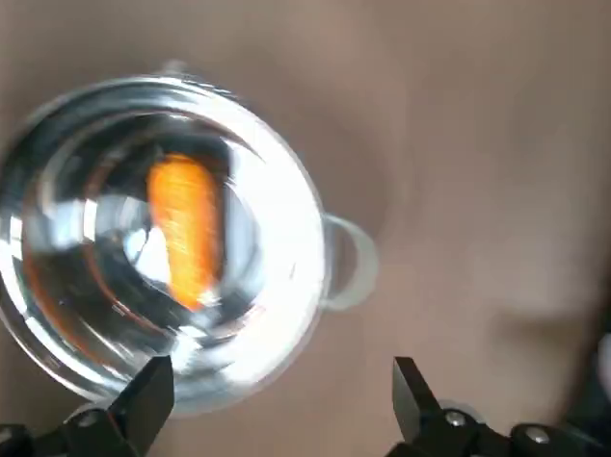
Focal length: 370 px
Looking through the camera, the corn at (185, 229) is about 0.32 m away.
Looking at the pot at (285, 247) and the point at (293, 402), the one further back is the point at (293, 402).
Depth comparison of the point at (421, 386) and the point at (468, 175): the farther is the point at (468, 175).
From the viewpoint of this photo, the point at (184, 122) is 0.32 m away.
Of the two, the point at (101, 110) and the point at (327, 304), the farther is the point at (327, 304).
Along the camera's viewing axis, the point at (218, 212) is 0.34 m out.
